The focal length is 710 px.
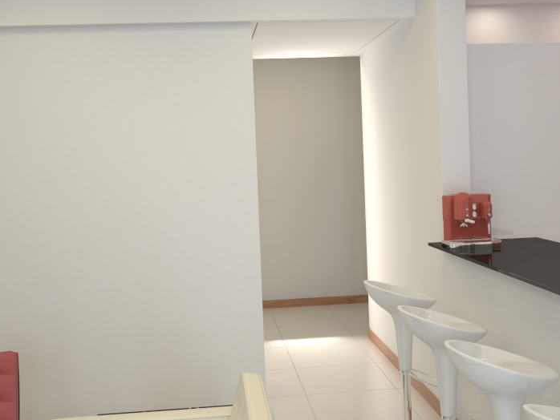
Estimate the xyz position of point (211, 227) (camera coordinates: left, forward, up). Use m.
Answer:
(0.49, 5.05, -0.12)

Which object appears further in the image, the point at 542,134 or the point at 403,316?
the point at 542,134

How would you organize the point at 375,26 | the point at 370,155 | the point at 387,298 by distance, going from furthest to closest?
the point at 370,155 > the point at 375,26 > the point at 387,298

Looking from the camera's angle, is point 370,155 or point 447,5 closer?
point 447,5

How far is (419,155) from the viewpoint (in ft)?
16.7

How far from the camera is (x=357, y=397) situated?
5339 mm

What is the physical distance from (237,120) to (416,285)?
1.81 meters

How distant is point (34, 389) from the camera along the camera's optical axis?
16.4ft

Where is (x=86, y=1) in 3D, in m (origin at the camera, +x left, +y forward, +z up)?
(1.32, 4.77, 1.42)

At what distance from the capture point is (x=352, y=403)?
5206mm

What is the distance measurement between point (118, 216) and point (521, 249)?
268 cm

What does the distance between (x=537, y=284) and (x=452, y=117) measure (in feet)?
5.76

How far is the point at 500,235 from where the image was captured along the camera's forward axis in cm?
487

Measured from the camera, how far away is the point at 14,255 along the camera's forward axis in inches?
194

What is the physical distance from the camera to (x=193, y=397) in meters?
5.12

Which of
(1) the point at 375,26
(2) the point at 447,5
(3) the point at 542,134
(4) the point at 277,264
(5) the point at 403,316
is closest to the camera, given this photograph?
(5) the point at 403,316

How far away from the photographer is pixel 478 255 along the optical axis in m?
3.99

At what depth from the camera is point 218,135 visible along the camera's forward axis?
197 inches

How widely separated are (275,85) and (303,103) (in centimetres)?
40

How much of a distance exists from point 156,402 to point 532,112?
331 cm

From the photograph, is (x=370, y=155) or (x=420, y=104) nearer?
(x=420, y=104)

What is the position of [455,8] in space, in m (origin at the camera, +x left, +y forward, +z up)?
(-1.13, 4.55, 1.30)

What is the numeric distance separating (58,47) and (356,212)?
15.3 ft
